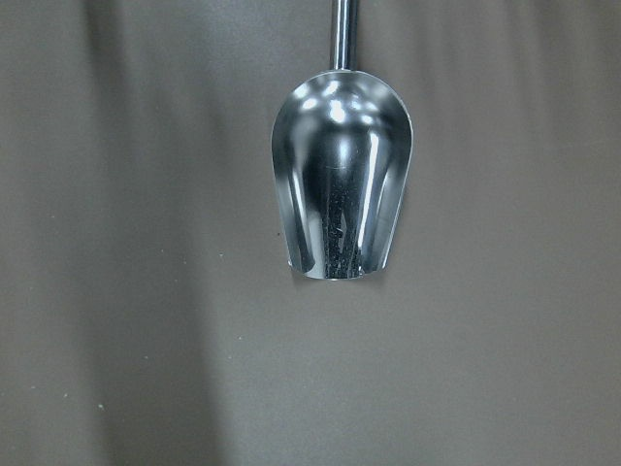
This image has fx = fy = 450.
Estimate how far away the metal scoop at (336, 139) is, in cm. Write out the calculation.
True span ≈ 9.5 cm
Opposite edges: (272, 139), (411, 139)
Span in the image = 411 - 272 = 139 px
Depth = focal length * true span / span in the image = 450 * 9.5 / 139 = 30.8 cm
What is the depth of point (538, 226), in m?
0.347
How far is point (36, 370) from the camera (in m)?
0.329
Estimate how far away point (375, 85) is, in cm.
29.5
